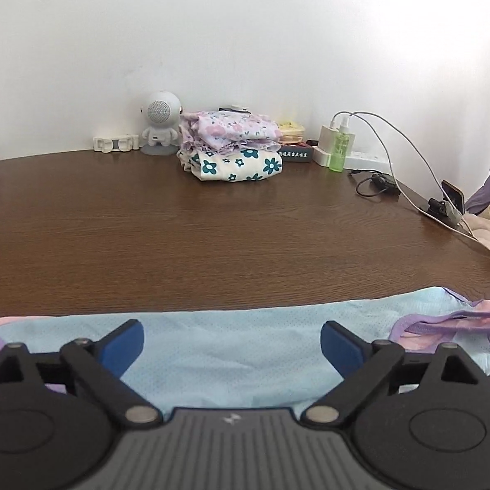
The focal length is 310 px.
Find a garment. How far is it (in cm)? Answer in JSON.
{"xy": [248, 164], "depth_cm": 49.6}
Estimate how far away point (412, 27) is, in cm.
58.2
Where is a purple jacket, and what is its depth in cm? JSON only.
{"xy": [475, 203], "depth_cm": 74.5}
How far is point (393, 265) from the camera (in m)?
0.35
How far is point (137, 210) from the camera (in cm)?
39.3
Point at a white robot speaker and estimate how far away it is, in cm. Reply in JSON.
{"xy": [162, 108], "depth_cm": 55.3}
